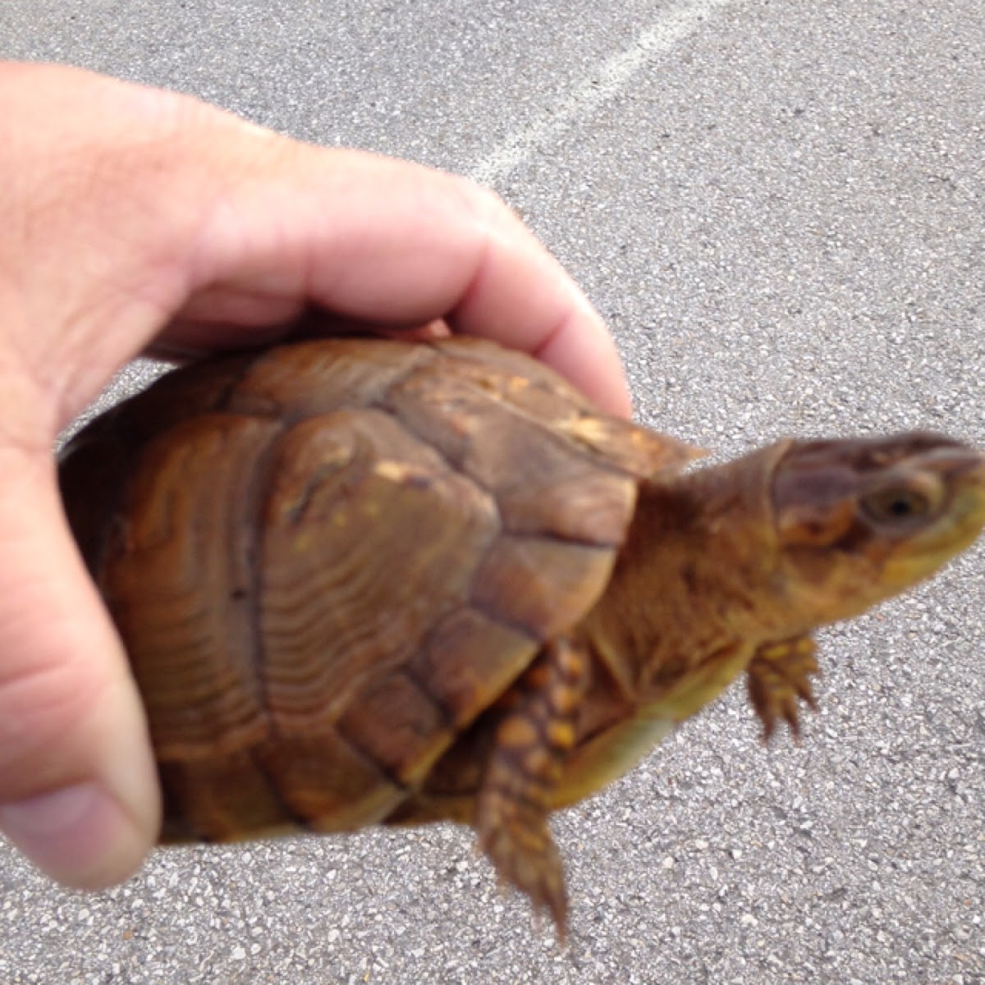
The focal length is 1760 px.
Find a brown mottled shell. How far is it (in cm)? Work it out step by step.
Location: (341, 561)
Edges: (135, 674), (607, 418)
Size in pixels = sqrt((607 - 135)^2 + (674 - 418)^2) = 537 px
True size: about 9.5 cm
Depth = focal length * true size / size in pixels = 1760 * 9.5 / 537 = 31.1 cm
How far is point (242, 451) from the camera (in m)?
0.318
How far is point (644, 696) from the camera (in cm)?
32.4
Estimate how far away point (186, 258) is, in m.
0.339
